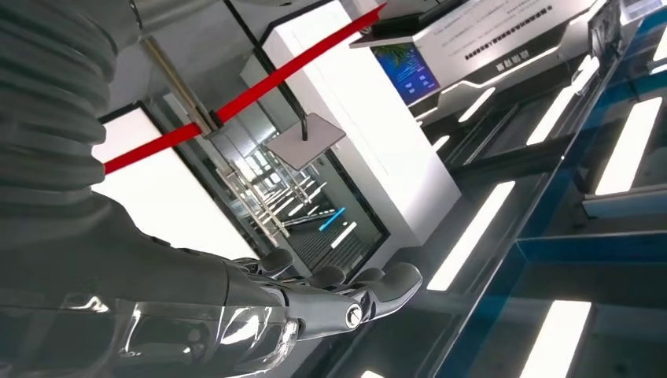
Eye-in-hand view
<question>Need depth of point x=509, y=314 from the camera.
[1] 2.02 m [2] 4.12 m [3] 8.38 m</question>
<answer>1</answer>
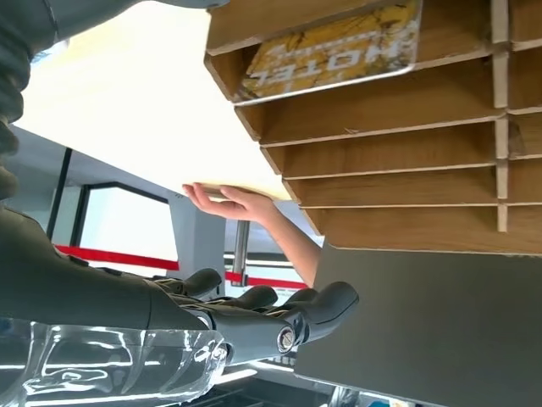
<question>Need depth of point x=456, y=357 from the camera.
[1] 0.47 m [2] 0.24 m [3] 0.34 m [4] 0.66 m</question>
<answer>2</answer>
